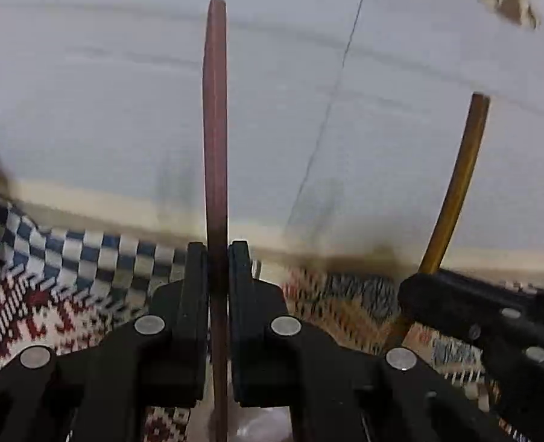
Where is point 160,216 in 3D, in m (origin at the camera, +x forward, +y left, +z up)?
(0.282, 0.087, 0.003)

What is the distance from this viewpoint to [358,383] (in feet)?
0.24

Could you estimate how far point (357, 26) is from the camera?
0.18m

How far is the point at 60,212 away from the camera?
26.6 cm

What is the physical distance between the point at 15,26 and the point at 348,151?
0.24 m

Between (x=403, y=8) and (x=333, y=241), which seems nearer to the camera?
(x=403, y=8)

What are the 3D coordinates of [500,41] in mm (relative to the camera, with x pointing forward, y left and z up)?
(183, -151, 104)

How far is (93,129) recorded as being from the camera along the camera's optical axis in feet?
0.75

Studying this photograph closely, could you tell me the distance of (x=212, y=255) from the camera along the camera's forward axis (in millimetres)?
115

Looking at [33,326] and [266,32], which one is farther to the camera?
[33,326]

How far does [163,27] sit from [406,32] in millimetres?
140

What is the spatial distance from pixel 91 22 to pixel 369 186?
0.22m

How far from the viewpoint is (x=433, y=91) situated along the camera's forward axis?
21.1 cm

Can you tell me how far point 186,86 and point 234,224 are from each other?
120 mm

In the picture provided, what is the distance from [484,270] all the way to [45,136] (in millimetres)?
417

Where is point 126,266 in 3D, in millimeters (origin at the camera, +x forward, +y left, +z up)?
(281, 115, -39)

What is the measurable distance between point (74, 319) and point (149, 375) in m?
0.22

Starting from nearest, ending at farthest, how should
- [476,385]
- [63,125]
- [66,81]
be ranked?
[66,81] → [63,125] → [476,385]

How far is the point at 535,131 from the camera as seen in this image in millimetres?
232

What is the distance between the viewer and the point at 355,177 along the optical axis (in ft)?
0.85

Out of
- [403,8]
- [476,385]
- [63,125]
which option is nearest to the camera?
[403,8]

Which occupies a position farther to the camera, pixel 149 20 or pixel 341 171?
pixel 341 171

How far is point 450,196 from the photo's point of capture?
130mm
